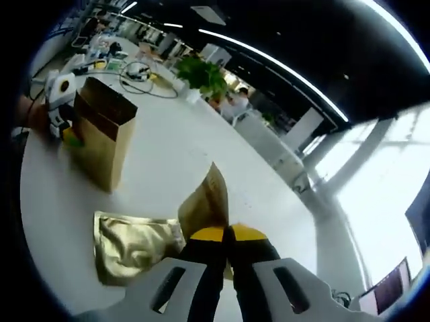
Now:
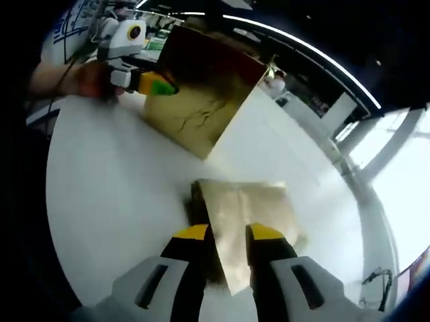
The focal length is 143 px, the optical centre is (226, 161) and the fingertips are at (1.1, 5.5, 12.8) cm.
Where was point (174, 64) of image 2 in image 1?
[81, 122]
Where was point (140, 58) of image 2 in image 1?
[71, 106]
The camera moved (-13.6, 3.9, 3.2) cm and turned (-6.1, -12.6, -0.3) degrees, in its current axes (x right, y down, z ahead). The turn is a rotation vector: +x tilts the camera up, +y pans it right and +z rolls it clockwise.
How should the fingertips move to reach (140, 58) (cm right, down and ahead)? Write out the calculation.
Same point in image 1: (71, 106)
Lens distortion: too large to triangulate
Depth by eye ≈ 15.4 cm
Right of the camera ≈ -13.8 cm
Down from the camera ≈ -16.6 cm
Offset = (right, down, depth) - fingertips = (-13.8, -16.6, 15.4) - (1.1, 5.5, 12.8) = (-14.9, -22.1, 2.6) cm
Is that point where the fingertips would close? no
